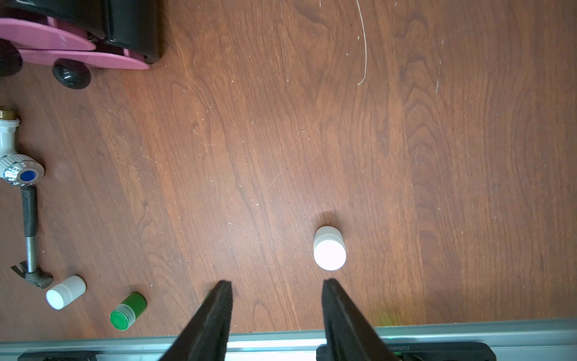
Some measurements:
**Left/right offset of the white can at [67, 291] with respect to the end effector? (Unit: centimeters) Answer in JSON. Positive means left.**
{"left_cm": 33.6}

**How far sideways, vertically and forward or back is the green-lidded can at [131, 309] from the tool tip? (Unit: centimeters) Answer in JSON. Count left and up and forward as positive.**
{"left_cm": 22.2, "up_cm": -20.7, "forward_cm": 12.2}

